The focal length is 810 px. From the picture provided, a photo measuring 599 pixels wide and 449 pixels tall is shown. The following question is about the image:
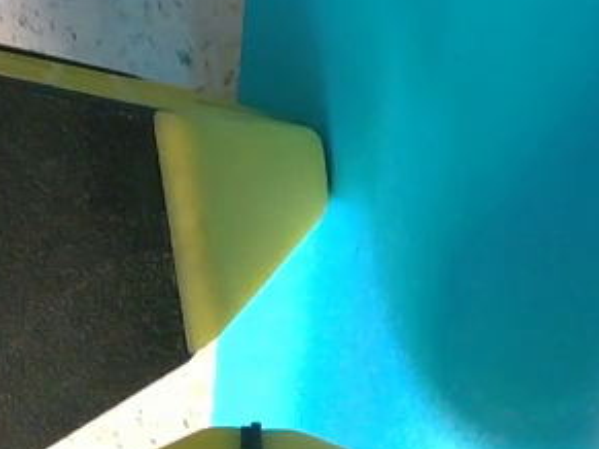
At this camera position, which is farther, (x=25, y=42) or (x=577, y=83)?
(x=25, y=42)

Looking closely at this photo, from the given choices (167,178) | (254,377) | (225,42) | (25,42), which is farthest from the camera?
(25,42)

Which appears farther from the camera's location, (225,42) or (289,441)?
(225,42)

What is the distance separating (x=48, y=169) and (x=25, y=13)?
106 millimetres

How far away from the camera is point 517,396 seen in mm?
129

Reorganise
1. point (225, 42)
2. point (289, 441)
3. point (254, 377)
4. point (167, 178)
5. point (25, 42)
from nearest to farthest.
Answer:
point (289, 441)
point (167, 178)
point (225, 42)
point (254, 377)
point (25, 42)

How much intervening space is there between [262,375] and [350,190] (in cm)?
5.2

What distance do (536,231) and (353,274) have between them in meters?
0.037

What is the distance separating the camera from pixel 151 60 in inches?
6.44

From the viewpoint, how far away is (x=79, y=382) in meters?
0.110

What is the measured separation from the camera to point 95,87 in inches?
4.30

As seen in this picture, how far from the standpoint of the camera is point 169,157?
10.6cm

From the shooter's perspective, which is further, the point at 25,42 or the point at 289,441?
the point at 25,42

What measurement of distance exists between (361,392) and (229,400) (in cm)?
4.1

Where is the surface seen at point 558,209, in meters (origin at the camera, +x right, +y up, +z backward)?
(0.036, 0.002, -0.114)

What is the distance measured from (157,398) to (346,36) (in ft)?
0.377

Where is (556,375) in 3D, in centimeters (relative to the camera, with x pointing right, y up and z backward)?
(3.8, -2.2, -12.3)

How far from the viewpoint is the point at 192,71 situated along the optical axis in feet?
0.513

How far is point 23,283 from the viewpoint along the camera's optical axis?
0.104 meters

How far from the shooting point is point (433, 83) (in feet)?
0.396

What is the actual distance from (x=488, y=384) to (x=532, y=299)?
0.059 feet

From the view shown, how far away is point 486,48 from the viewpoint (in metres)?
0.113

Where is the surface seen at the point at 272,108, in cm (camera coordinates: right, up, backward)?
(-0.5, 2.1, -14.4)
